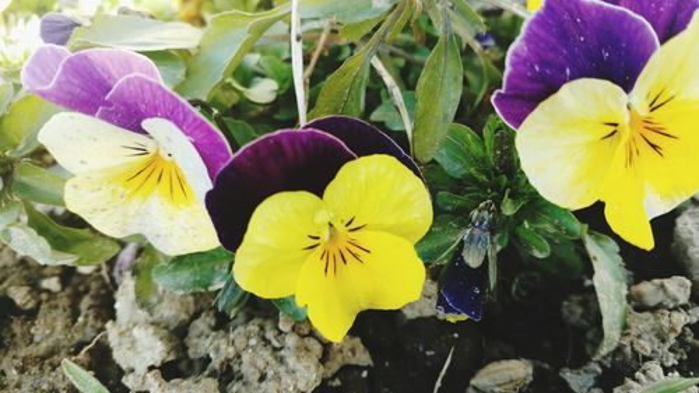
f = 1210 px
**Question:** Checking: how far is the white petal at x=140, y=213 from my camera right now? Give it in mm.
**Answer:** 203 millimetres.

**Question:** Not the pixel distance, the real one: how far is the purple pansy flower at x=325, y=220 from the green leaf at x=136, y=34? Give it in mm.
**Answer:** 61 millimetres.

**Question:** So how far is the white petal at x=140, y=213 from the small pebble at x=661, y=293? Give it in mm.
**Answer:** 95 millimetres.

**Question:** The spot at pixel x=368, y=203 and the thin stem at x=394, y=97: distance? Give it in mm.
**Answer:** 34 millimetres.

**Question:** Can you tell me which is farther away, the purple pansy flower at x=325, y=220 or the green leaf at x=136, y=34?
**Answer:** The green leaf.

**Question:** Tell me which of the small pebble at x=661, y=293 and the spot at pixel x=168, y=116 sits nearer to the lens.
**Answer:** The spot at pixel x=168, y=116.

